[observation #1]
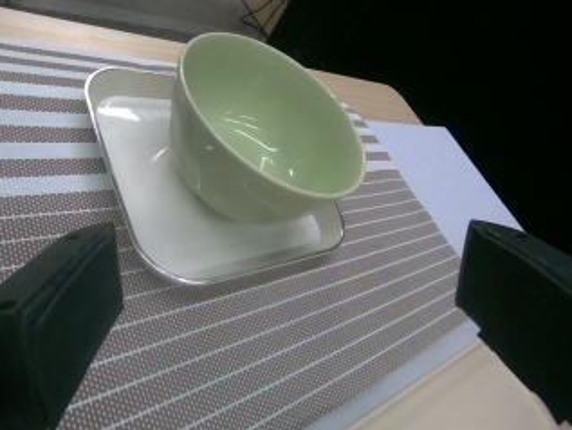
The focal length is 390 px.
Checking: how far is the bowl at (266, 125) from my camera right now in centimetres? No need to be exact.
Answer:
27 cm
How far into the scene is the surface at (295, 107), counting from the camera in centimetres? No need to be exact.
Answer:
27 cm
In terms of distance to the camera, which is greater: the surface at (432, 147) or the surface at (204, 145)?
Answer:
the surface at (432, 147)
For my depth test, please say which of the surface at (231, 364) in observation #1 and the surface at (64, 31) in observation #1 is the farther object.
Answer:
the surface at (64, 31) in observation #1
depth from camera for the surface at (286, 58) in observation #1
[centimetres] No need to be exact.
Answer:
26 cm
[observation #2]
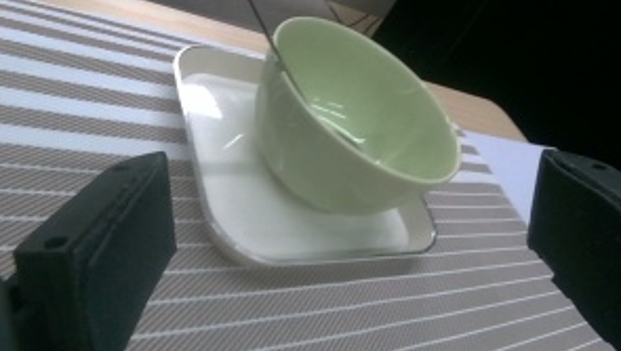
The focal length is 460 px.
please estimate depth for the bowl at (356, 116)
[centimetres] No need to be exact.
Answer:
30 cm
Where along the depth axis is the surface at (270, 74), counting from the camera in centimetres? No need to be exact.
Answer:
22 cm
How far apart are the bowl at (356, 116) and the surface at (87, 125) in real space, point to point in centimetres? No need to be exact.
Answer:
16 cm
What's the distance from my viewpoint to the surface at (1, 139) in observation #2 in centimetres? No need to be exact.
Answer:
19 cm
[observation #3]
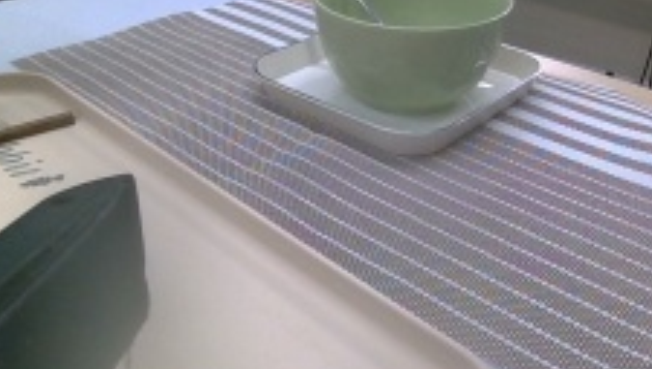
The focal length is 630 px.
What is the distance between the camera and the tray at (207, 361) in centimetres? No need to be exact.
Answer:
23 cm
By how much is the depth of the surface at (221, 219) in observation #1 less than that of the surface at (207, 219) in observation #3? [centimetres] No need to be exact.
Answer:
6 cm
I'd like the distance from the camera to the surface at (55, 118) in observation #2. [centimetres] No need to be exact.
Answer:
21 cm
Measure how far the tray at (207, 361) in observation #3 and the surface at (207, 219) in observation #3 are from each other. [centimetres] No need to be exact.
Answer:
8 cm
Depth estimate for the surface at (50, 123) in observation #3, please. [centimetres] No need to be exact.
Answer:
37 cm
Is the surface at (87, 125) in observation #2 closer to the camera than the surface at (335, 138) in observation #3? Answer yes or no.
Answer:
yes
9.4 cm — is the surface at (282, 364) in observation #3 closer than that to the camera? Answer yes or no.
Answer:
no
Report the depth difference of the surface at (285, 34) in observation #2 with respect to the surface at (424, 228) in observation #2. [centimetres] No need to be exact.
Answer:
-4 cm
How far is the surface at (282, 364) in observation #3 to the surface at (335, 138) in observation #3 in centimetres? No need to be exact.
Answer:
16 cm
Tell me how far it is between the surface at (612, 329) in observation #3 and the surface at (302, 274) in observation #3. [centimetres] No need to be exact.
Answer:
12 cm
